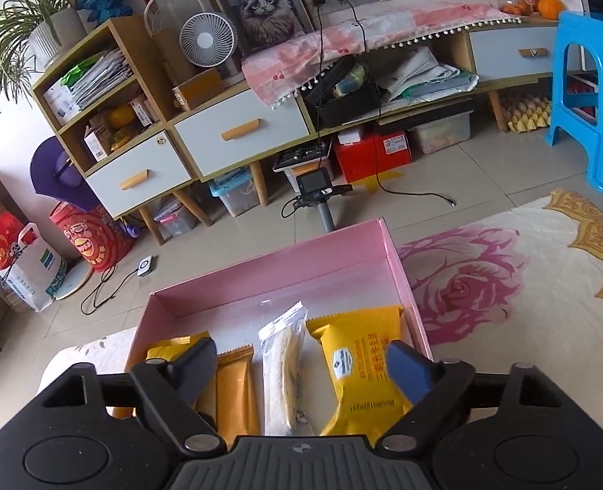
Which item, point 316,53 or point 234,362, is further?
point 316,53

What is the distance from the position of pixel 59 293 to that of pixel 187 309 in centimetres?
147.0

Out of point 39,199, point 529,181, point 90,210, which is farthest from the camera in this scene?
point 39,199

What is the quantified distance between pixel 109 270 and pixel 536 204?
1.464 m

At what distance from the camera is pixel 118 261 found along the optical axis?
129.5 cm

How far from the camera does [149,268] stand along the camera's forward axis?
1.137 metres

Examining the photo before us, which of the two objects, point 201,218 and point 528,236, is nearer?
point 528,236

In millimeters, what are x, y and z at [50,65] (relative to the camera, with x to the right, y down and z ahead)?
(-833, -613, 767)

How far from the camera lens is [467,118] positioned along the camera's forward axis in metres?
0.972

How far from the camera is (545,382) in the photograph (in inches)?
2.73

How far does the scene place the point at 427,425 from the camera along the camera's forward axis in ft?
0.198

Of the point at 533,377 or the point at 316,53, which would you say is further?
the point at 316,53

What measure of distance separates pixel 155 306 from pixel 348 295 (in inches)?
7.89

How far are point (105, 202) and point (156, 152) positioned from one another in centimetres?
29.8

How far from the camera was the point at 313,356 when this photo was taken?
10.27 inches

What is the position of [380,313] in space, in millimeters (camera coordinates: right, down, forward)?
(59, 50, 242)

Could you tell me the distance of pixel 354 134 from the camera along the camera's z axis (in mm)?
990

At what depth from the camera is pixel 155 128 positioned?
3.045 feet

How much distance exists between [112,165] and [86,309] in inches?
23.15

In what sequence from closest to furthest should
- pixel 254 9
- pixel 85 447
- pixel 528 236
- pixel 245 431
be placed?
pixel 85 447 < pixel 245 431 < pixel 528 236 < pixel 254 9

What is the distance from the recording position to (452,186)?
0.873 m

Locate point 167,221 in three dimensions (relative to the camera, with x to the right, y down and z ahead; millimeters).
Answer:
(-500, -93, 1188)

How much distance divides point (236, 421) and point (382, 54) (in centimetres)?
102.9
